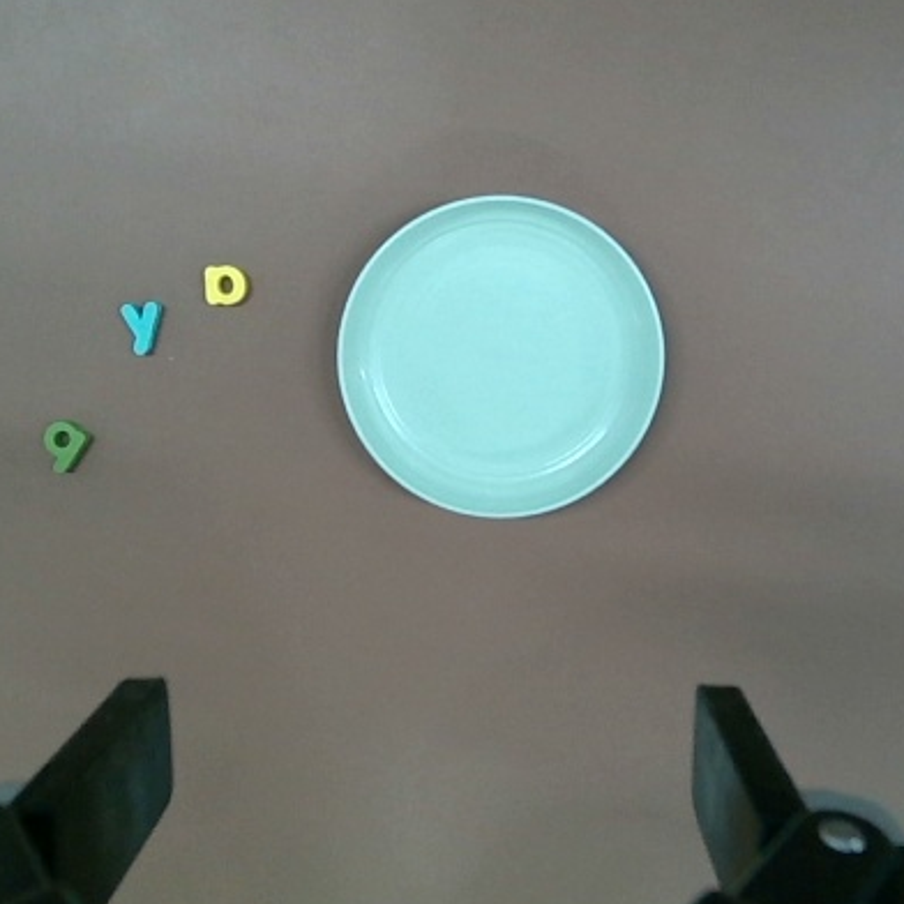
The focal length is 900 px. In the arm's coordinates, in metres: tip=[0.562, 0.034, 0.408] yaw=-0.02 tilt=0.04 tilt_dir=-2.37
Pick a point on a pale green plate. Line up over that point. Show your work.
Pale green plate: at (499, 356)
Going straight down, the gripper lands at: (493, 382)
Offset right in the image: about 0.005 m
Offset up in the image: about 0.017 m
Image right, in the arm's axes = (cos(yaw), sin(yaw)) = (cos(-0.02), sin(-0.02)) = (1.000, -0.020)
Image up, in the arm's axes = (-sin(yaw), cos(yaw)) = (0.020, 1.000)
Move = offset right * image right + offset up * image up = 0.005 * (1.000, -0.020) + 0.017 * (0.020, 1.000) = (0.005, 0.017) m
New position = tip + move = (0.562, 0.034) + (0.005, 0.017) = (0.567, 0.051) m
Length of the move = sqrt(0.005^2 + 0.017^2) = 0.018 m
Lined up before moving (within 0.02 m)? 0.018 < 0.02, so yes
